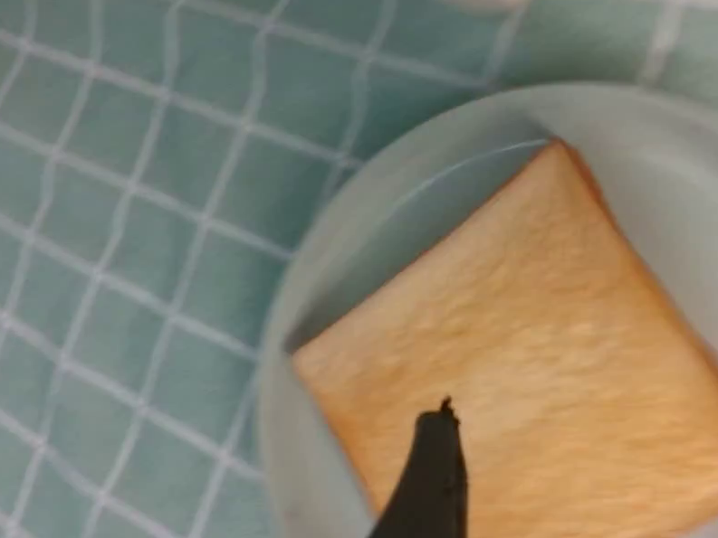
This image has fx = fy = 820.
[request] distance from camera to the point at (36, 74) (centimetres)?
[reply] approximately 40.0cm
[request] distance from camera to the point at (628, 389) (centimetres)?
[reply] approximately 22.4cm
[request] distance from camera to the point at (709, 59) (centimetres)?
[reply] approximately 24.6cm
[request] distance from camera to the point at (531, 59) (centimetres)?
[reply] approximately 27.3cm
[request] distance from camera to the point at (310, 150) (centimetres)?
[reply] approximately 31.8cm
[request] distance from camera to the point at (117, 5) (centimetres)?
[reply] approximately 37.5cm
